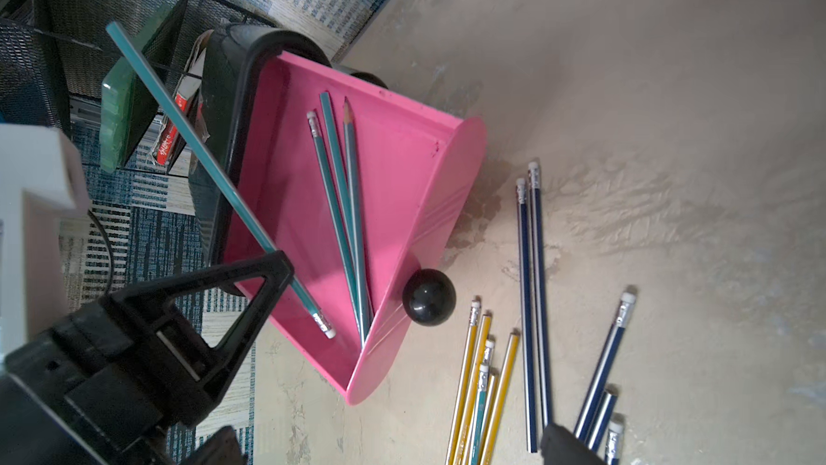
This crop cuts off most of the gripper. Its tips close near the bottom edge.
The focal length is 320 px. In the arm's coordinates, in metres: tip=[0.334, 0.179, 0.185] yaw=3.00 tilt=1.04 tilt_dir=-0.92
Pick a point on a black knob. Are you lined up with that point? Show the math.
Black knob: at (428, 294)
Spot straight below the gripper: (595, 388)
Offset right in the picture ~ -0.042 m
Offset up in the picture ~ 0.052 m
Picture right, in the arm's axes = (cos(yaw), sin(yaw)) = (cos(3.00), sin(3.00)) = (-0.990, 0.141)
Picture up, in the arm's axes = (-sin(yaw), cos(yaw)) = (-0.141, -0.990)
Move = offset right * picture right + offset up * picture up = -0.042 * (-0.990, 0.141) + 0.052 * (-0.141, -0.990) = (0.034, -0.057) m
New position = tip + move = (0.334, 0.179) + (0.034, -0.057) = (0.368, 0.122) m
Distance to move = sqrt(0.034**2 + (-0.057)**2) = 0.066 m
Lined up (within 0.02 m)? 0.066 >= 0.02, so no
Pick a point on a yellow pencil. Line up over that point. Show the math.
Yellow pencil: at (475, 304)
Spot straight below the gripper: (595, 388)
Offset right in the picture ~ -0.086 m
Offset up in the picture ~ 0.054 m
Picture right, in the arm's axes = (cos(yaw), sin(yaw)) = (cos(3.00), sin(3.00)) = (-0.990, 0.141)
Picture up, in the arm's axes = (-sin(yaw), cos(yaw)) = (-0.141, -0.990)
Move = offset right * picture right + offset up * picture up = -0.086 * (-0.990, 0.141) + 0.054 * (-0.141, -0.990) = (0.078, -0.066) m
New position = tip + move = (0.334, 0.179) + (0.078, -0.066) = (0.412, 0.113) m
Distance to move = sqrt(0.078**2 + (-0.066)**2) = 0.102 m
Already lined up (within 0.02 m)? 0.102 >= 0.02, so no
